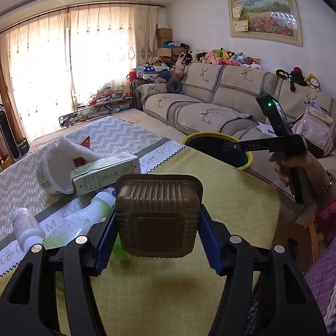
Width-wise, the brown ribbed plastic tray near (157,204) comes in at 2.2 inches.
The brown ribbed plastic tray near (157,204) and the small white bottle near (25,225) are 8.7 inches apart.
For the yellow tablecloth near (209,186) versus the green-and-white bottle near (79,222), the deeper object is the yellow tablecloth.
